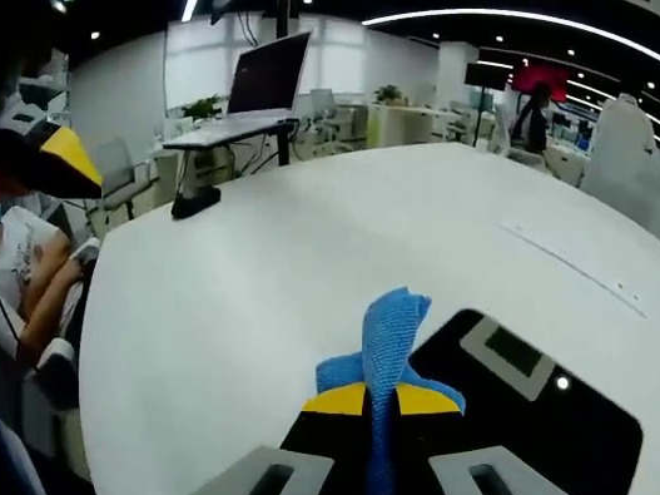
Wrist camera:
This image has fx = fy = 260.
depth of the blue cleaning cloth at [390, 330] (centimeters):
11.5
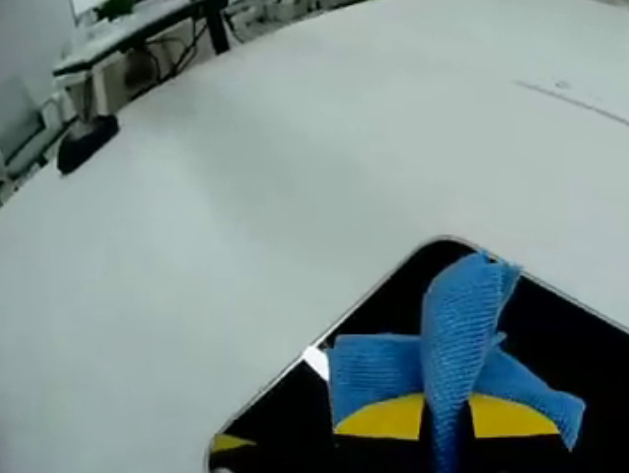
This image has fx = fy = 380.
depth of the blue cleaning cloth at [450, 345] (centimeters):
10.8
